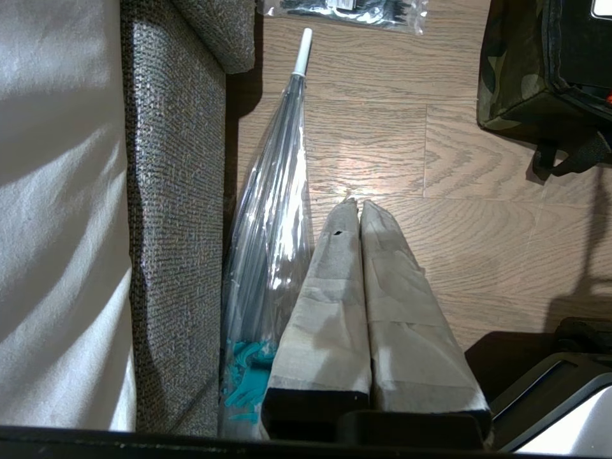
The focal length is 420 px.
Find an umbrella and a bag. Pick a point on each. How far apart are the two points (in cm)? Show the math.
Umbrella: at (268, 255), depth ~ 54.1 cm
Bag: at (602, 69), depth ~ 42.7 cm
Difference across the image ~ 41.2 cm
Depth difference = 54.1 - 42.7 = 11.4 cm
Straight-line distance = sqrt(difference across the image**2 + depth difference**2) = sqrt(41.2**2 + 11.4**2) = 42.7 cm
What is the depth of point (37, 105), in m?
0.180
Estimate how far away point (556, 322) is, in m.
0.590
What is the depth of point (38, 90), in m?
0.181
